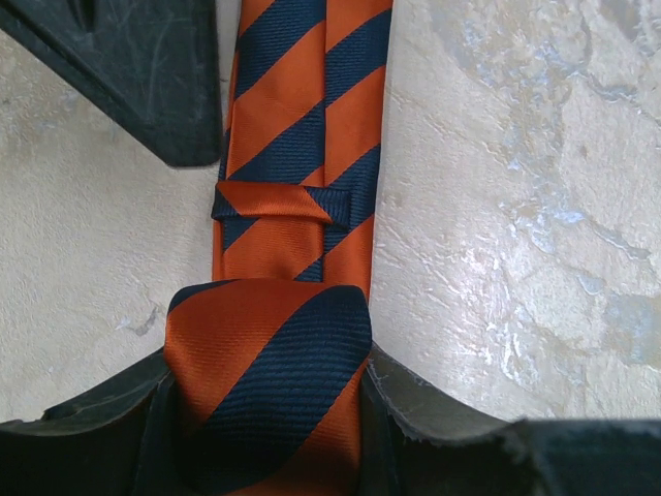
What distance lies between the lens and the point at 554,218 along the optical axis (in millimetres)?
169

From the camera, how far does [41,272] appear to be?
0.152 metres

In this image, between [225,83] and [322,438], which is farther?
[225,83]

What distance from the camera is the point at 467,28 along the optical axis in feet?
0.602

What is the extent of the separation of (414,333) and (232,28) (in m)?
0.137

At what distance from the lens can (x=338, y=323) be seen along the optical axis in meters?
0.097

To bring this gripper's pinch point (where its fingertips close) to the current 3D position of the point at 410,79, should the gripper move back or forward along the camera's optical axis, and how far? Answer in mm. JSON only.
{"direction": "forward", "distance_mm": 30}

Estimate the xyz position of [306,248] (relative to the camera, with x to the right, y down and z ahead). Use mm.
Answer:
(-8, 0, 149)

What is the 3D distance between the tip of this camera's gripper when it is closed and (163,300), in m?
0.042

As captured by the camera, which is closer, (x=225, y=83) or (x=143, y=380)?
(x=143, y=380)

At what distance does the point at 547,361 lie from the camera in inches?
6.22

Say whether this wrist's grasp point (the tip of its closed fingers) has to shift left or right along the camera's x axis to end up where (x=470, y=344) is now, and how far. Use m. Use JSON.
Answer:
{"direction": "right", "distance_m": 0.065}

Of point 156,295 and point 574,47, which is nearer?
point 156,295

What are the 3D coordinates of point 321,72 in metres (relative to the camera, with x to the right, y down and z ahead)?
(-0.004, -0.064, 0.164)

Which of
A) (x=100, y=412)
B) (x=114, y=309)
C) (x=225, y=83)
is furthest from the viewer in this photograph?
(x=225, y=83)

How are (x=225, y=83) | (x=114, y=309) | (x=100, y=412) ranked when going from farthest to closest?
(x=225, y=83)
(x=114, y=309)
(x=100, y=412)

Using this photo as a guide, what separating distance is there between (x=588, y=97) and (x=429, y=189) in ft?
0.246

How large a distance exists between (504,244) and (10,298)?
0.584 feet

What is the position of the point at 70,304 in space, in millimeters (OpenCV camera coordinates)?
(-92, 20, 151)

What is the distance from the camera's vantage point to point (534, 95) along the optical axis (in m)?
0.179

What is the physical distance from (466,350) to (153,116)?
0.124 m

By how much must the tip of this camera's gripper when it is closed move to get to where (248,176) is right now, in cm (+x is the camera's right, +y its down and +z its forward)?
(-1.2, -5.0, 0.8)

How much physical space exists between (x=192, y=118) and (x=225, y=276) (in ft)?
0.219

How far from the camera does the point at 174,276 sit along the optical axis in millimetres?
155

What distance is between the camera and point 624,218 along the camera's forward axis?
0.560 feet

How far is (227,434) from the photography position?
0.088 meters

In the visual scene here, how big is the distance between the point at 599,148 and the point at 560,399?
0.095 meters
